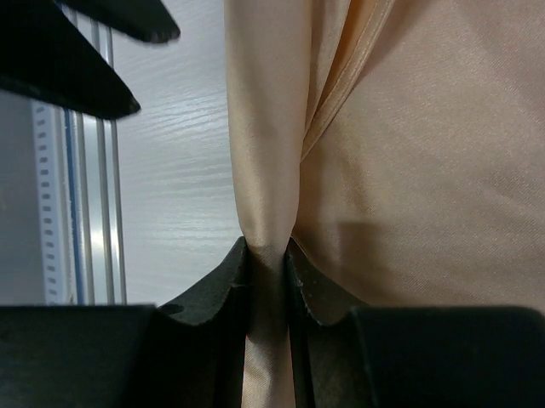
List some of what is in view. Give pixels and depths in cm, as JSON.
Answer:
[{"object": "napkin", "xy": [408, 170], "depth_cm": 12.1}]

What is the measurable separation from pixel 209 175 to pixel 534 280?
144mm

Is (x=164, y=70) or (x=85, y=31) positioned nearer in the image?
(x=164, y=70)

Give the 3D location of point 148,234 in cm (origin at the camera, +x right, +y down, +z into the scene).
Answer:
(-8.0, 1.9, 21.7)

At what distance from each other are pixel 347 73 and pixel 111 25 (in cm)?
8.5

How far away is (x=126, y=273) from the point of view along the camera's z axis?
9.23 inches

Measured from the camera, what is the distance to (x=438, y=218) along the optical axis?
116 millimetres

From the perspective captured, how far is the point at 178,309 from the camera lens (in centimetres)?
8.1

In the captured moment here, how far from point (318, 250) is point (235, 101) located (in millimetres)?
71

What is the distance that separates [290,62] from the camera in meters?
0.127

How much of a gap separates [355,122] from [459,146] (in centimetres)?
3.9

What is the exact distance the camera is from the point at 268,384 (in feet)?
0.425

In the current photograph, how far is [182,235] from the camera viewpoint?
197mm

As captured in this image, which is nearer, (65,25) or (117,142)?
(65,25)

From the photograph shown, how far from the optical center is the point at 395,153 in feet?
0.405

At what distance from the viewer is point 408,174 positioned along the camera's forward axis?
0.397ft

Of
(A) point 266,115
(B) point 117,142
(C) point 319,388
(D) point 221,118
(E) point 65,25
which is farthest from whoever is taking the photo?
(B) point 117,142

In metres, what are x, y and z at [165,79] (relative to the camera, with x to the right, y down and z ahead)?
(-0.063, -0.075, 0.198)
